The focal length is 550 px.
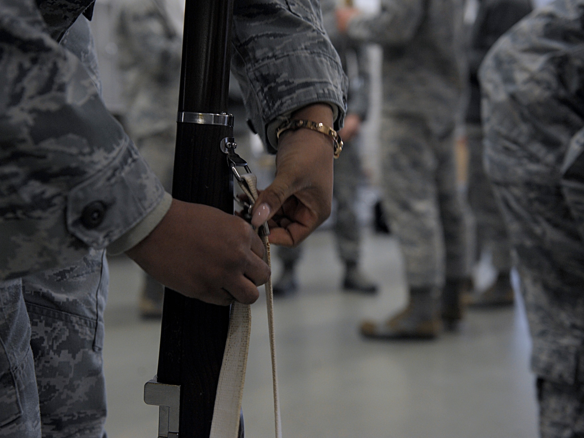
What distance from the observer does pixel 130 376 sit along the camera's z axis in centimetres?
159

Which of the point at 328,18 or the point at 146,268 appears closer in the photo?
the point at 146,268

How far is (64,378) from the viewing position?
609 millimetres

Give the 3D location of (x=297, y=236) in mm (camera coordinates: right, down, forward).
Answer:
(5, 18, 554)

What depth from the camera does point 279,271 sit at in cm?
311

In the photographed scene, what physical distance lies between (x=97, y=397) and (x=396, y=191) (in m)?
1.45

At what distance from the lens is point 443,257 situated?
2.13 metres

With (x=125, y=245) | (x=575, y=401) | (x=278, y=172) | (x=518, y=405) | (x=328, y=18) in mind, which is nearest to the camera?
(x=125, y=245)

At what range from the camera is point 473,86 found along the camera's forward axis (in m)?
2.58

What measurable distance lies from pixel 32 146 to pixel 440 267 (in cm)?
170

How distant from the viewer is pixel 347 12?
231 cm

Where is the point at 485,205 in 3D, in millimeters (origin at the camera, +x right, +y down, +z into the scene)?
(842, -61, 2438)

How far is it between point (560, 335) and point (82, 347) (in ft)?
2.71

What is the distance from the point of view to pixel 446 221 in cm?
213

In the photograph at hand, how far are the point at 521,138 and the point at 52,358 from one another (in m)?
0.87

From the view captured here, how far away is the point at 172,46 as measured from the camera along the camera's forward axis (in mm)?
2215

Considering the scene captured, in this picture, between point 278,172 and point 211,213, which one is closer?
point 211,213

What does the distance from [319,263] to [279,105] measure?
2916mm

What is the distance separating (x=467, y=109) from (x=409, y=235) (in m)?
0.97

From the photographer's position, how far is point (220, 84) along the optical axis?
0.50m

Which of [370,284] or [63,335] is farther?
[370,284]

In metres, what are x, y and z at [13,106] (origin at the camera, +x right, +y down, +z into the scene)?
(-0.18, -0.07, 0.35)

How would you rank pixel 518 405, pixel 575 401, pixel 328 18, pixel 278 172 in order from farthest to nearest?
pixel 328 18, pixel 518 405, pixel 575 401, pixel 278 172
